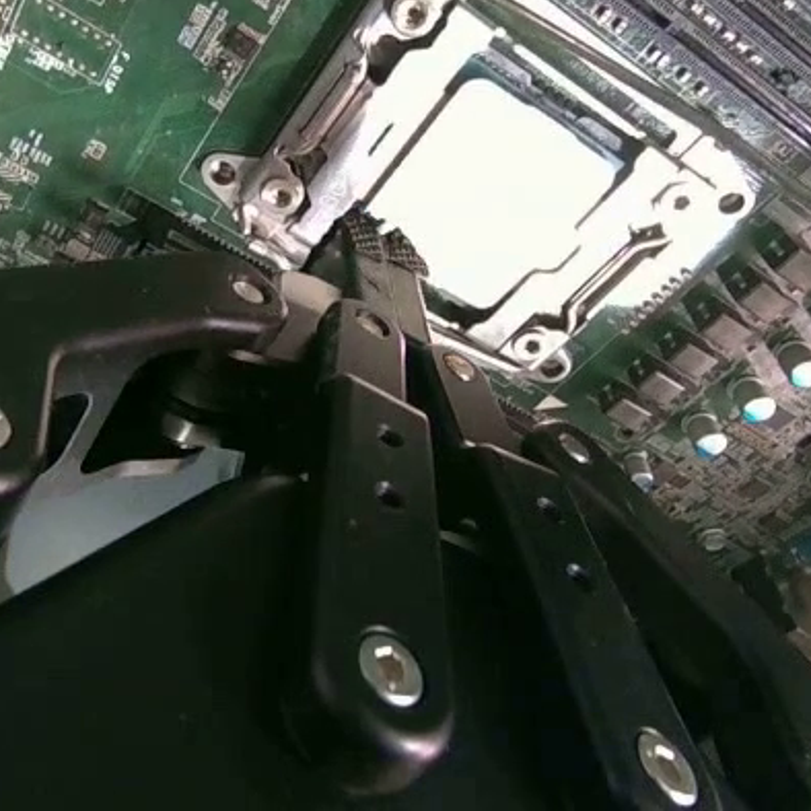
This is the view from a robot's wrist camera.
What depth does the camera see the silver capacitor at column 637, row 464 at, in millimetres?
It's roughly 215 millimetres from the lens.
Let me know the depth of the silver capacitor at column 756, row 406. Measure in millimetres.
The depth is 196 millimetres.
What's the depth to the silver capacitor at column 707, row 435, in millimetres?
Somewhere near 203 millimetres.
